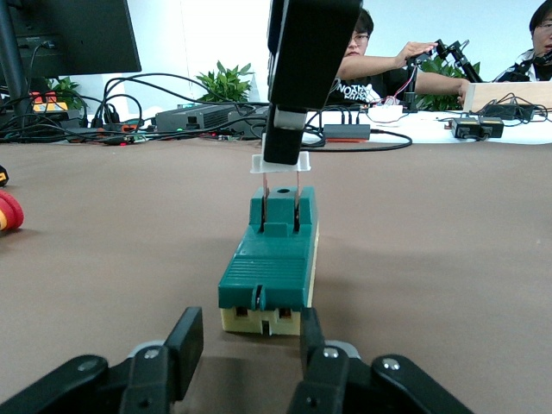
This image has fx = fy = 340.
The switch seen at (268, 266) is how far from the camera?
Approx. 17.4 centimeters.
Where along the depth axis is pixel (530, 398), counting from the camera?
Approx. 13.4 centimeters.
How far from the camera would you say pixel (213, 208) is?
Approx. 34.2 centimeters.
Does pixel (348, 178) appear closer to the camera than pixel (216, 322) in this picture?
No.
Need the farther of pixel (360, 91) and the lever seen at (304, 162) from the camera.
Pixel (360, 91).
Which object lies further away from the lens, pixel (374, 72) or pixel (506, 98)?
Pixel (374, 72).
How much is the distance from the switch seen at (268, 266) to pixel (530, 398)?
Approx. 12.3 centimeters.
